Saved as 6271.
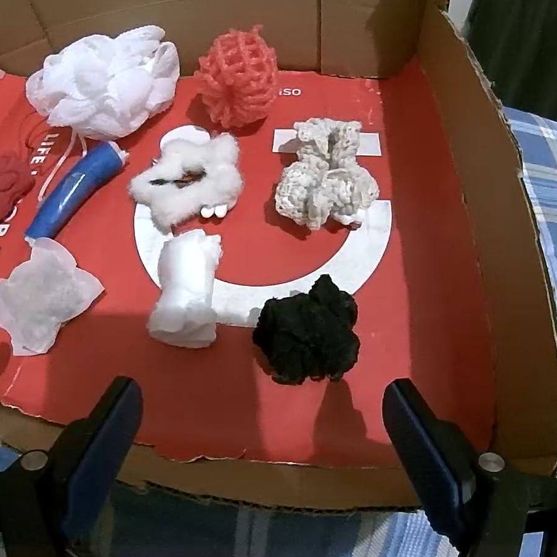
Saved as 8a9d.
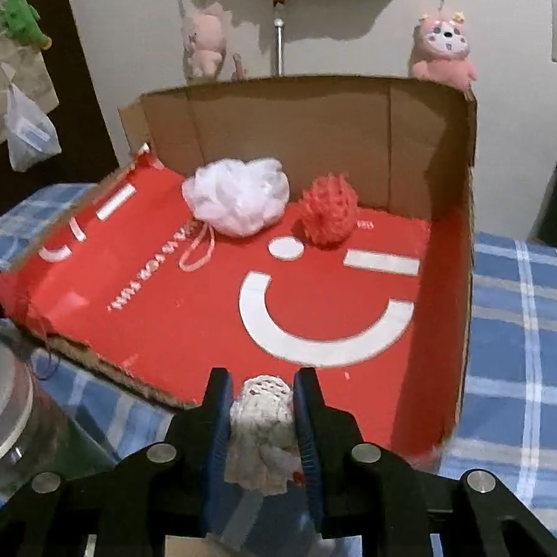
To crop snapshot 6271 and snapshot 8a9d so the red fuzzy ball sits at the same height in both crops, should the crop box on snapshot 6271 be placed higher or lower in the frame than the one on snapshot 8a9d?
higher
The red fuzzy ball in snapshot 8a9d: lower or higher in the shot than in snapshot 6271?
lower
